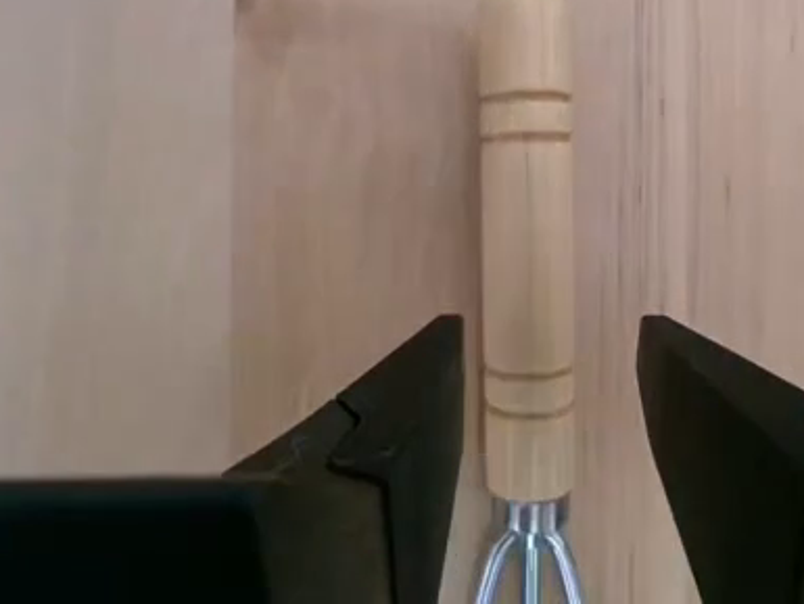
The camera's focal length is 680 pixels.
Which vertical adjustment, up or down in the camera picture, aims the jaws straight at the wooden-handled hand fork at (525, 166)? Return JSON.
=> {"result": "up"}
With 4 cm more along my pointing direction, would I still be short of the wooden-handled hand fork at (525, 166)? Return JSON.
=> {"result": false}
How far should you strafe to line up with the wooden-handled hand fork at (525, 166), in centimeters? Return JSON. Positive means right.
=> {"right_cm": -0.4}
